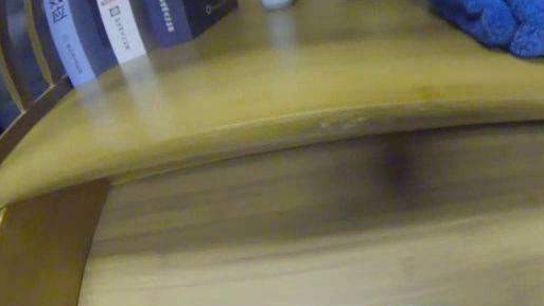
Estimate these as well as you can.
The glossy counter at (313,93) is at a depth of 15.0 cm.
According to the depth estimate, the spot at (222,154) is 15.1 cm from the camera.
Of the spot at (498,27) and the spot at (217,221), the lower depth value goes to the spot at (498,27).
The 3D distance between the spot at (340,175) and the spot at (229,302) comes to 14.2 cm.
